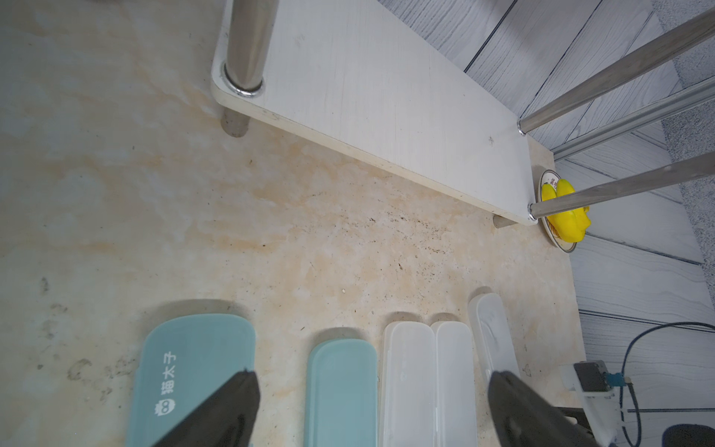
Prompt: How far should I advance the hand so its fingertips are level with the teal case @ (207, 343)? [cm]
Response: 7.4 centimetres

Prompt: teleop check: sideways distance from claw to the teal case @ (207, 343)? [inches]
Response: Left: 4.8 inches

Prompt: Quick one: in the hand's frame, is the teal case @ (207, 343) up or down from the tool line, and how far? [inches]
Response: Down: 2.6 inches

